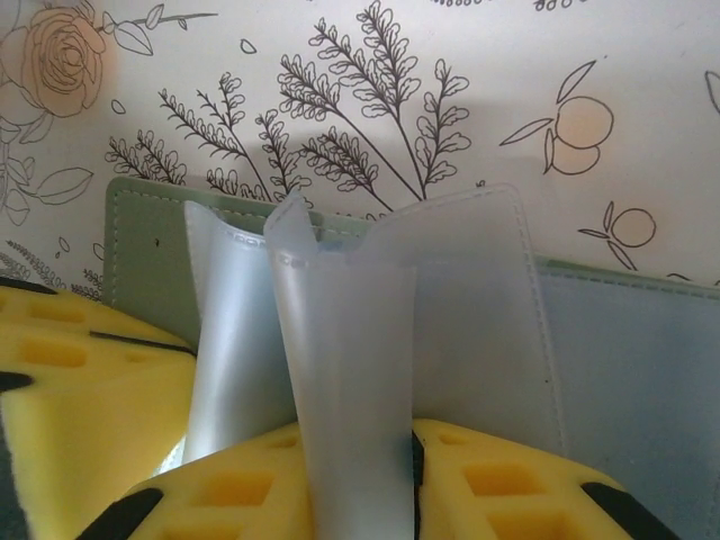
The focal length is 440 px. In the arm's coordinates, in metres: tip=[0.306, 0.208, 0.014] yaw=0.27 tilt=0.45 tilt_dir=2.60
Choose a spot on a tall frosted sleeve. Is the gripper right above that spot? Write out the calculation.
Tall frosted sleeve: at (344, 360)
Spot straight below the gripper: (368, 437)
Error right in the image ≈ 0.001 m
Error up in the image ≈ 0.022 m
Image right, in the arm's axes = (cos(yaw), sin(yaw)) = (cos(0.27), sin(0.27)) = (0.964, 0.267)
Image up, in the arm's axes = (-sin(yaw), cos(yaw)) = (-0.267, 0.964)
Move = error right × image right + error up × image up = 0.001 × (0.964, 0.267) + 0.022 × (-0.267, 0.964) = (-0.005, 0.021) m
Target = tip + move = (0.306, 0.208) + (-0.005, 0.021) = (0.301, 0.229) m
Distance to move = √((-0.005)² + 0.021²) = 0.022 m
Lined up (within 0.02 m)? 0.022 ≥ 0.02, so no
